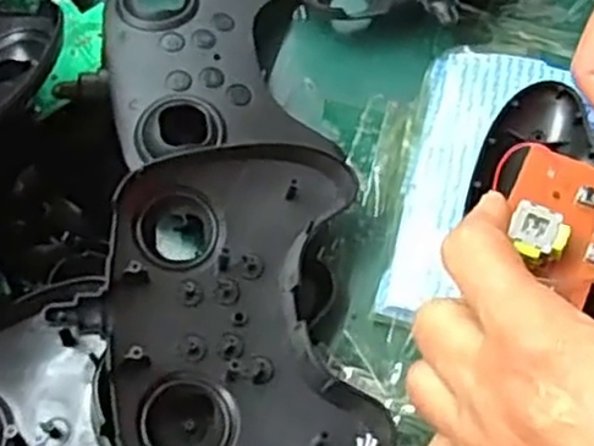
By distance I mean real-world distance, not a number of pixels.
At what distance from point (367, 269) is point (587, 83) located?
0.358ft

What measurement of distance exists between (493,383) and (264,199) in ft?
0.380

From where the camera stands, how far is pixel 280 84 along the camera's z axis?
1.201 ft

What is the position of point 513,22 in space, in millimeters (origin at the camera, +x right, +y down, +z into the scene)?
(98, -91, 360)

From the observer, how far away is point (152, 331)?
0.290 m

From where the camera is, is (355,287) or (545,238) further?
(355,287)

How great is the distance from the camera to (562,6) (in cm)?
36.3

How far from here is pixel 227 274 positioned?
30.6 centimetres

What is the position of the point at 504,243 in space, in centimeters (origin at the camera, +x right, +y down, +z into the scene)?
(6.4, 0.6, 25.1)

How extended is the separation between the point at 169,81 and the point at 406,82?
10.2 centimetres

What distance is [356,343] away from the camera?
12.27 inches

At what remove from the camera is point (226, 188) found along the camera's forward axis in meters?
0.316

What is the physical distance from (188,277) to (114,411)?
0.054 metres

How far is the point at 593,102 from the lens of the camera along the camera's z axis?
29.6 centimetres

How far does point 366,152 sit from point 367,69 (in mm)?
42

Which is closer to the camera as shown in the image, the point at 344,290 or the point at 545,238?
the point at 545,238

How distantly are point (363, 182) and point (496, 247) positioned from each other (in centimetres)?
10.0

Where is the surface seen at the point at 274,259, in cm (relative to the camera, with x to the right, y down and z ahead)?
(-0.8, 1.3, 31.2)

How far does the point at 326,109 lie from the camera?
35.8cm

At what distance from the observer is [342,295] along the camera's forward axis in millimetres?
321
